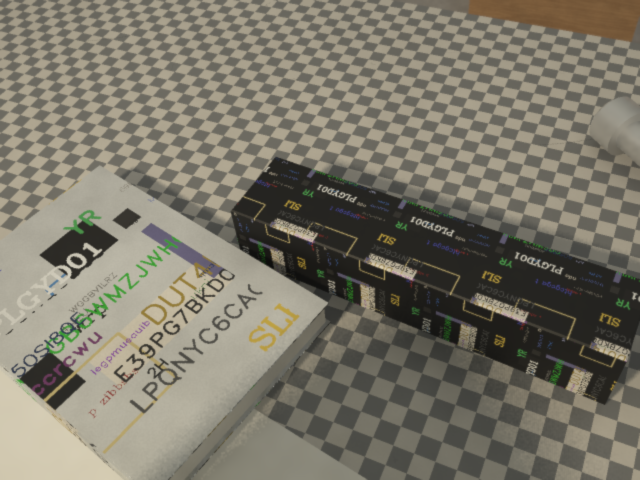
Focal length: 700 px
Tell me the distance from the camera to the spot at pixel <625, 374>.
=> 33.4 centimetres.
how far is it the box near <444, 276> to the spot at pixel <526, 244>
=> Just about 4.5 centimetres.
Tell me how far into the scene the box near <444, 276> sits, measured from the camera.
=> It's about 32.8 centimetres away.
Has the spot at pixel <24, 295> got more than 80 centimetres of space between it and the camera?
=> No.
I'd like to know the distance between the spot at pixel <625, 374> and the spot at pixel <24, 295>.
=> Close to 30.4 centimetres.
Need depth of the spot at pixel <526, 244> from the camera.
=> 33.7 centimetres.
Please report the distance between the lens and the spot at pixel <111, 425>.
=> Somewhere near 31.5 centimetres.
